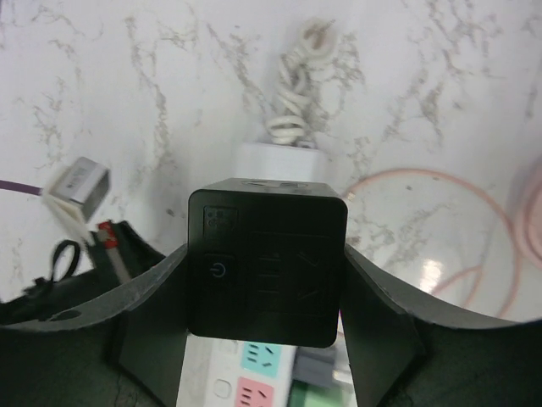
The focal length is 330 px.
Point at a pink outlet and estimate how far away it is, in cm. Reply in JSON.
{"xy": [252, 393], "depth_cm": 29.7}
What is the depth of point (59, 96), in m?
0.387
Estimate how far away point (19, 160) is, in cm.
40.6
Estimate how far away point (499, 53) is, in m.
0.264
